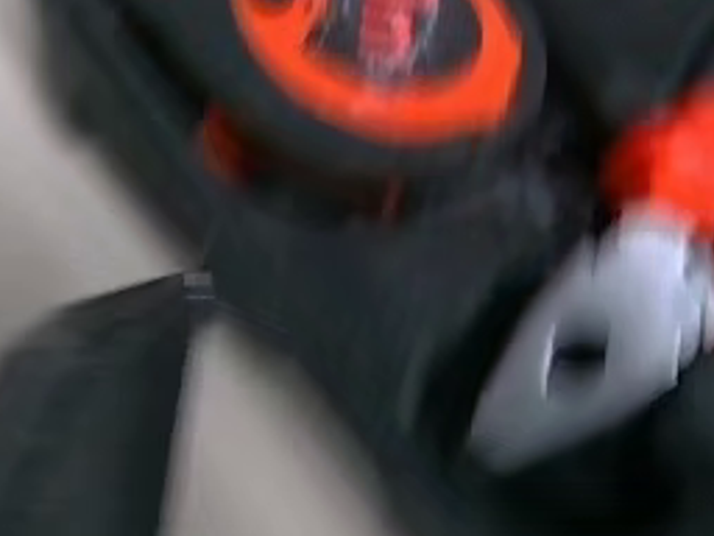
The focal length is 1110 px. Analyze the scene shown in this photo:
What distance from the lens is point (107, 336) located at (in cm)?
8.6

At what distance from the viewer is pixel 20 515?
67 millimetres

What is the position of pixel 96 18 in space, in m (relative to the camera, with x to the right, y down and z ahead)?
(-0.035, -0.034, 0.154)

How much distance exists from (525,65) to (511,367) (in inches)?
2.04

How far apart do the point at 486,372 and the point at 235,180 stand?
0.143 ft

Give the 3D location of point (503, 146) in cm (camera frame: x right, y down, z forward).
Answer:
(2.2, -1.8, 16.2)

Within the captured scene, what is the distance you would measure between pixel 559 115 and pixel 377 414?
0.065 meters

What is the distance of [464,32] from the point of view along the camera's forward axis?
16.9 centimetres

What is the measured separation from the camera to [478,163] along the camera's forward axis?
16.0 cm

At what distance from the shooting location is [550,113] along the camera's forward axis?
17.3cm

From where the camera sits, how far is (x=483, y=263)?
152 millimetres

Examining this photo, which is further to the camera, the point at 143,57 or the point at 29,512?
the point at 143,57

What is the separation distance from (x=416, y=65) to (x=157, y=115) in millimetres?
39

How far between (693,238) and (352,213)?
2.07 inches

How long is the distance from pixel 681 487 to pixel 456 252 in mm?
45

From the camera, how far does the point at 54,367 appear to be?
79 mm

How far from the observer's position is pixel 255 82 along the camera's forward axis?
0.155m

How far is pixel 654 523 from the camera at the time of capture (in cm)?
14.6

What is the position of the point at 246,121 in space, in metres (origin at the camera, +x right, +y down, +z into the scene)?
(-0.015, -0.020, 0.153)

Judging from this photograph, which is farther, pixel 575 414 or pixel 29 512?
pixel 575 414
